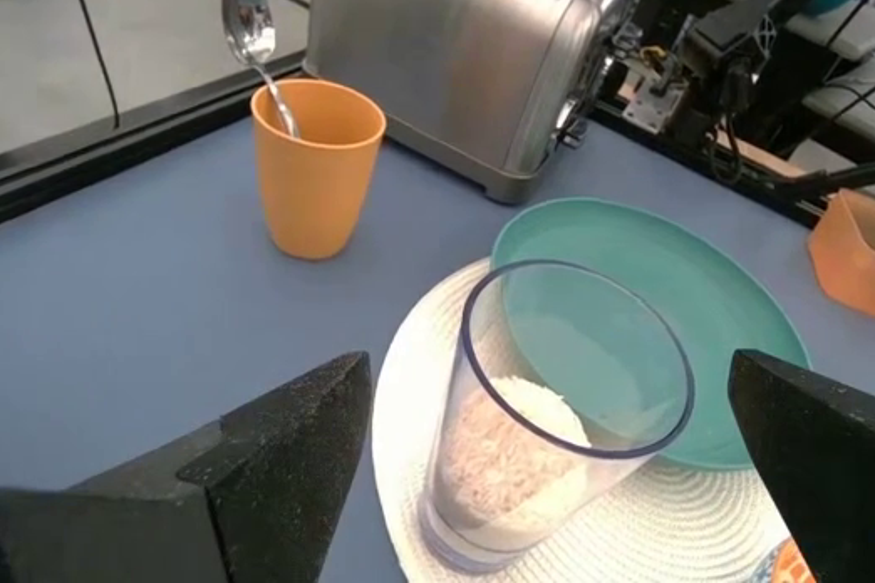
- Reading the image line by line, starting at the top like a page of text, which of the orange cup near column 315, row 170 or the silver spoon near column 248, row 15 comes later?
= the orange cup
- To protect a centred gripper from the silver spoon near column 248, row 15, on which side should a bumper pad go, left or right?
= left
